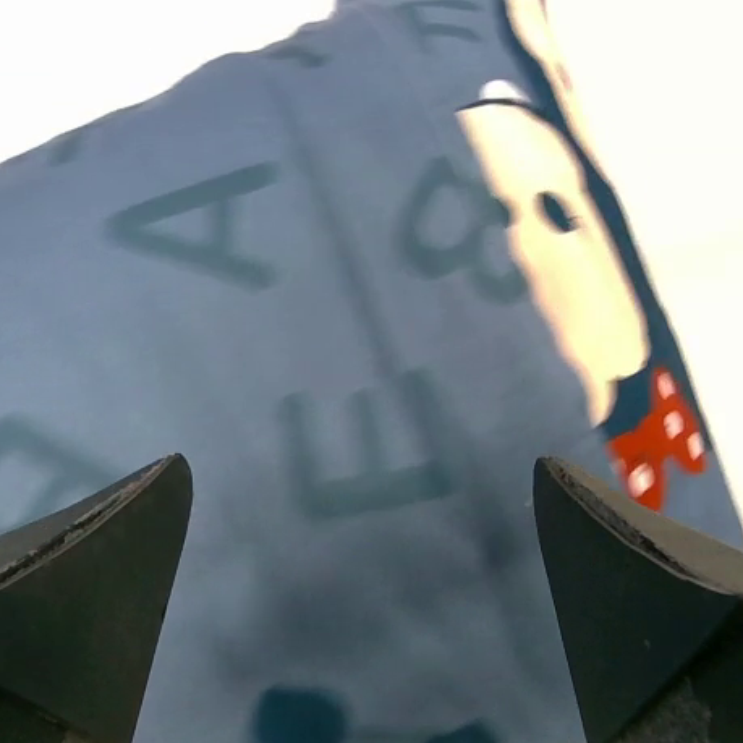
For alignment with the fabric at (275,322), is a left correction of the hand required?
yep

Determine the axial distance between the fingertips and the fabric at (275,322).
7.8 cm

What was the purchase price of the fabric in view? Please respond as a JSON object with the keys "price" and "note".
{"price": null, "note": "The price cannot be determined from the photo."}

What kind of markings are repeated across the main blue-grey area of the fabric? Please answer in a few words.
Darker printed characters, such as letters

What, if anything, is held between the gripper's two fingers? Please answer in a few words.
Nothing; the fingers are apart

